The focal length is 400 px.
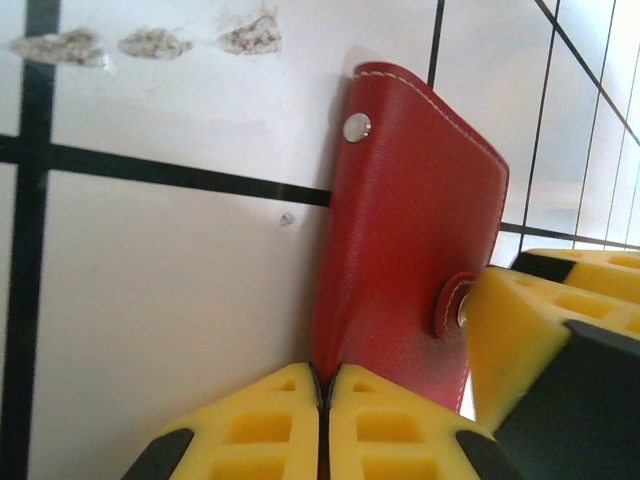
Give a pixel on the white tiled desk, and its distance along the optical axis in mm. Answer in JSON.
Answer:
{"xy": [150, 280], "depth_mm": 71}

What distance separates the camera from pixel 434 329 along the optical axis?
0.12 metres

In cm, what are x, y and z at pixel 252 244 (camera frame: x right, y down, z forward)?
(-1.4, 0.0, 8.5)

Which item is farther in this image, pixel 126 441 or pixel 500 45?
pixel 500 45

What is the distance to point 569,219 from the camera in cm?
25.0

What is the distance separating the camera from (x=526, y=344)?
0.08 metres

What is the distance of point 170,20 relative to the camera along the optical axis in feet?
0.22

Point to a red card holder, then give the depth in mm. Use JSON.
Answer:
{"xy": [410, 230], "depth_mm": 100}

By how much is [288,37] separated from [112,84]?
0.04 m

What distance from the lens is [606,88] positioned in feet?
0.89

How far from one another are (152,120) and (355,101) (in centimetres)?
4.5

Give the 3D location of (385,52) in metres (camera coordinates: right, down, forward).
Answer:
(0.018, -0.051, 0.106)

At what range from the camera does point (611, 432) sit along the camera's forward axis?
70 mm

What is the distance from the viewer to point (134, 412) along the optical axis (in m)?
0.07

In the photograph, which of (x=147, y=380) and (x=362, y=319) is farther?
(x=362, y=319)

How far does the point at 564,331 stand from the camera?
75 mm

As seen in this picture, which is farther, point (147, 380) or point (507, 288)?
point (507, 288)

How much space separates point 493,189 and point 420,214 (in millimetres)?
42

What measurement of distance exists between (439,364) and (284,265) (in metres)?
0.06
